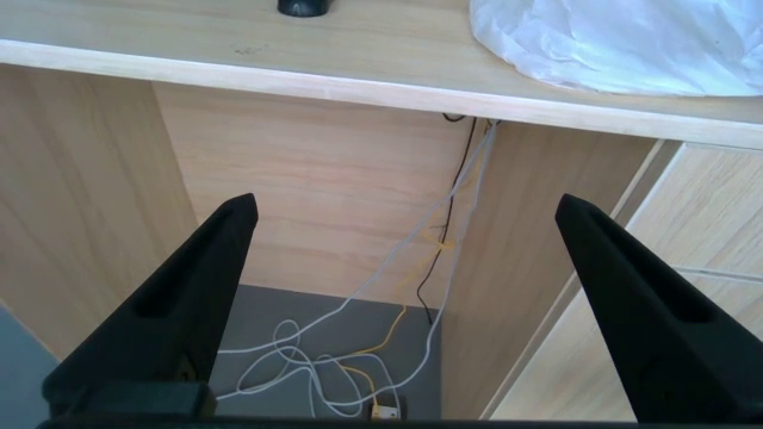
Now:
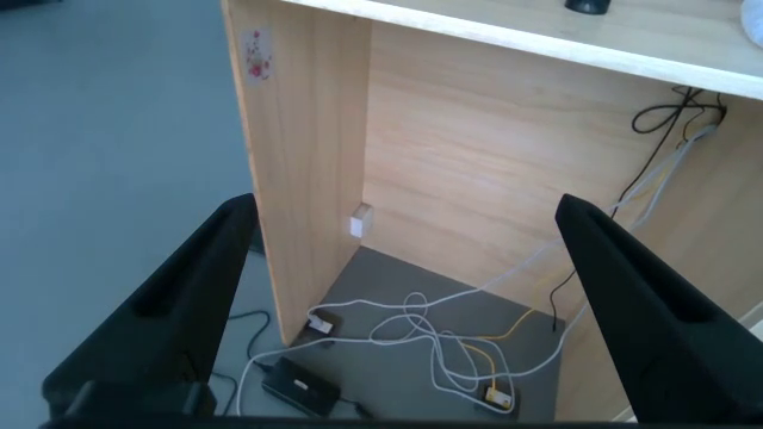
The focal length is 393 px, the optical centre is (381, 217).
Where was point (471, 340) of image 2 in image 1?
[350, 358]
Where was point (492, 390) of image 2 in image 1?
[376, 407]
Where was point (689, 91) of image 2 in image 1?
hidden
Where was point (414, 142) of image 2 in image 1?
[233, 164]
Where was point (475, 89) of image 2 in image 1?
[276, 99]
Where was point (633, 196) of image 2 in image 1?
[462, 183]
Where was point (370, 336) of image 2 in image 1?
[238, 387]
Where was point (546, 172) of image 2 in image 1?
[377, 173]
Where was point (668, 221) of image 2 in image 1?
[490, 208]
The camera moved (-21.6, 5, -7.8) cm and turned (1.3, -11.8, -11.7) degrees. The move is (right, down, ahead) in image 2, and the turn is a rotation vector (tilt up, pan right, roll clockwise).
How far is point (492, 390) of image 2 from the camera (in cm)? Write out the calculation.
In image 1: (376, 407)
Lens distortion: small
Corrected for the turn = (376, 407) rotated by (-1.3, 11.8, 11.7) degrees = (417, 423)
Disparity in x = 417 − 492 = -75 px
Pixels from centre = 417 − 381 = 36 px
Depth = (focal length × move right − pixels from centre × move ahead) / disparity = (393 × (-21.6) − 36 × (-7.8)) / (-75) = (-8488.8 − (-280.8)) / (-75) = -8208 / (-75) = 109.4 cm
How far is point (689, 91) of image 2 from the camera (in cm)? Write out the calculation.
In image 1: hidden, so can't triangulate
Estimated depth ≈ 76.0 cm
